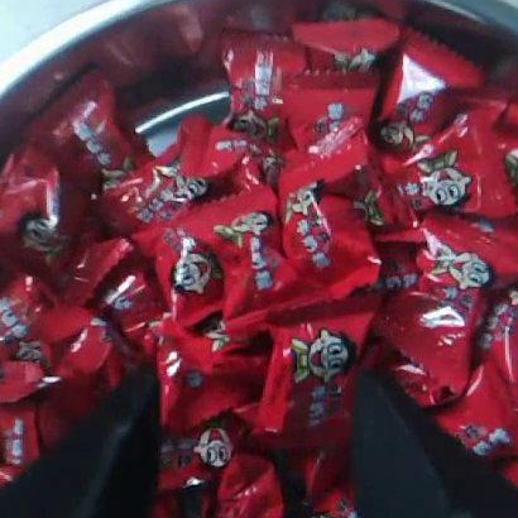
The off-center distance of the steel bowl at pixel column 152, row 38 from the gripper centerline is 31 millimetres to the left.
Measured in the wrist cam image, the steel bowl at pixel column 152, row 38's vertical distance from the end effector's aim line is 65 millimetres up.
